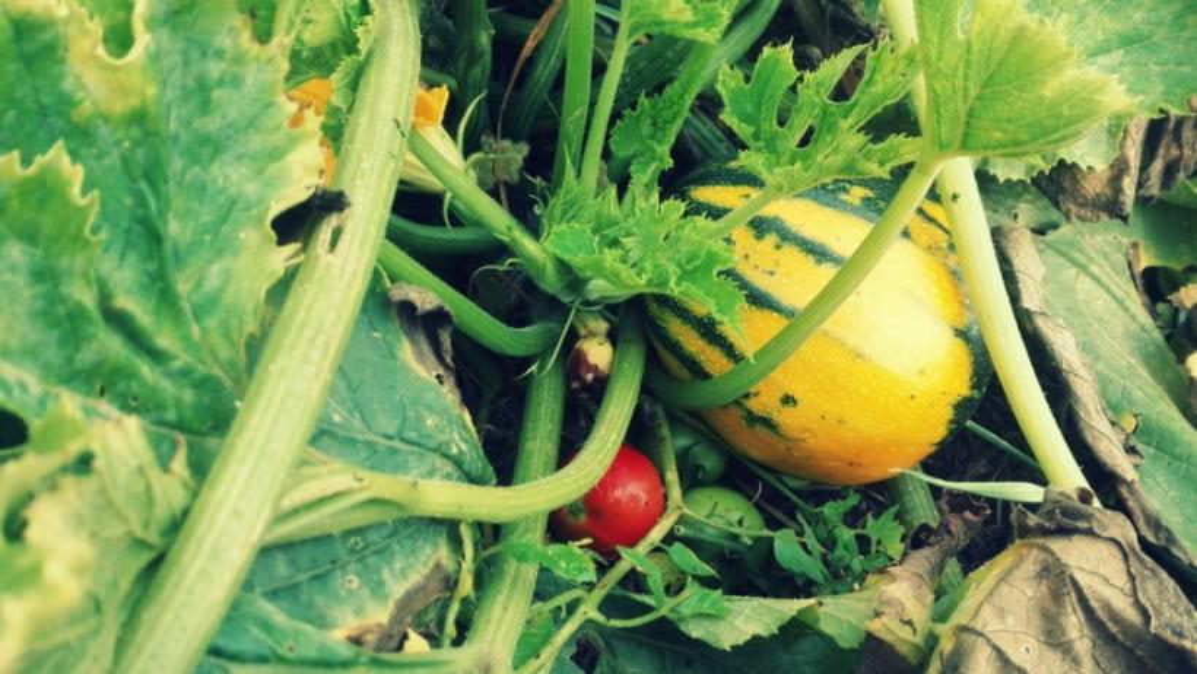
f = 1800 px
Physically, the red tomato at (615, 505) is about 5.7 centimetres in length.
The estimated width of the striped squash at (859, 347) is 15.3 centimetres.
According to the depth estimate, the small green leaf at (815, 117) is 77.4 centimetres from the camera.
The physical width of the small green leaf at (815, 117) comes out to 7.7 centimetres.
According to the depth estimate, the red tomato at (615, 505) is 90.6 centimetres from the camera.
